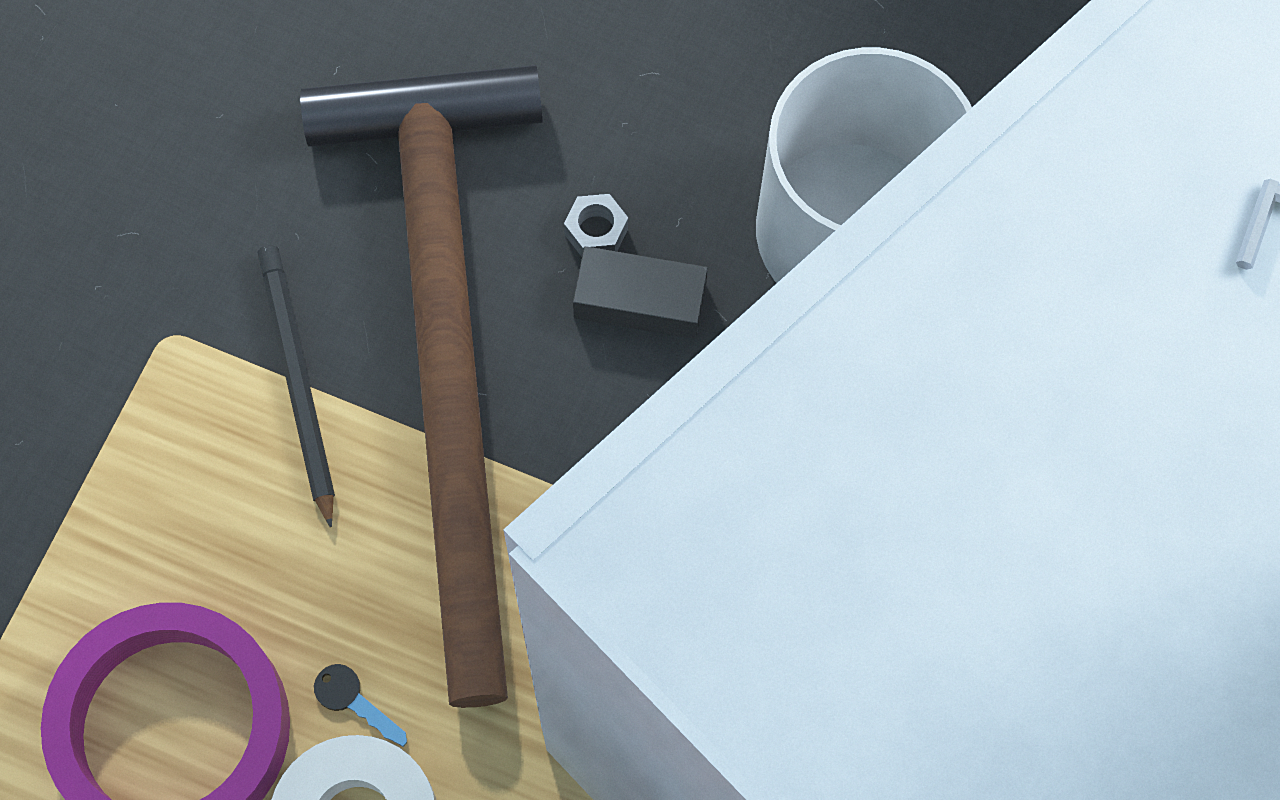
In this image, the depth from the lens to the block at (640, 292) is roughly 931 mm.
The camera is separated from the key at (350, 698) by 883 mm.
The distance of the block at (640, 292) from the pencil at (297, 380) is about 159 mm.
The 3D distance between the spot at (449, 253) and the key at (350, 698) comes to 203 mm.
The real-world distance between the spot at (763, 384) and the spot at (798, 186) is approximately 386 mm.
